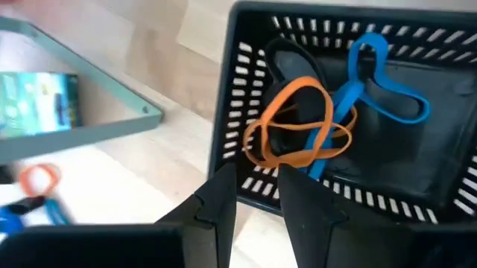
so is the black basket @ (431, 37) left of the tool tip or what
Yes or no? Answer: No
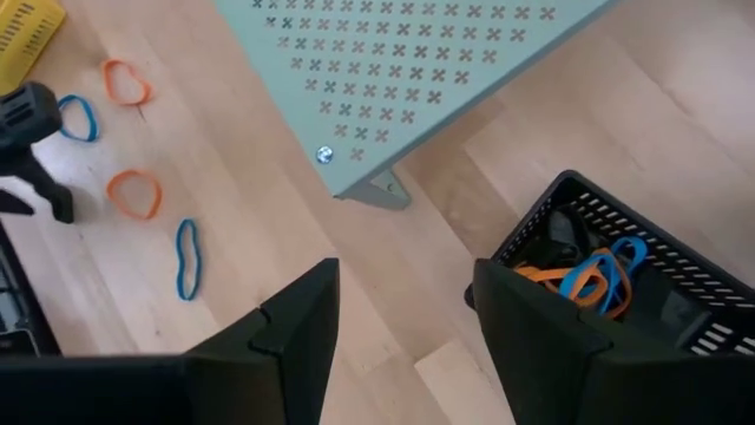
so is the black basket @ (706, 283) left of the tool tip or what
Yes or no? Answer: No
